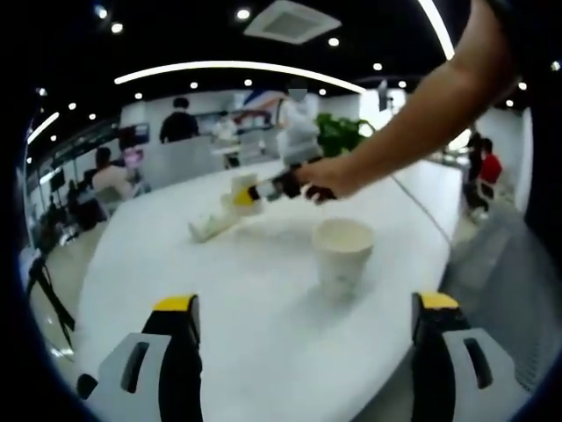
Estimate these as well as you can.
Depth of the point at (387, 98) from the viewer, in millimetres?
Around 1638 millimetres.

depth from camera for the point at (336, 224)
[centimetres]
I'd estimate 23.7 centimetres.

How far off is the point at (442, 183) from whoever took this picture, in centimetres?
The depth is 80.2 centimetres.

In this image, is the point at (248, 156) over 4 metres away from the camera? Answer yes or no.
no

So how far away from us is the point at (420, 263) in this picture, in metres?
Roughly 0.286 metres.

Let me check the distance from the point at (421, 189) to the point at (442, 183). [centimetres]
It's about 29.7 centimetres.

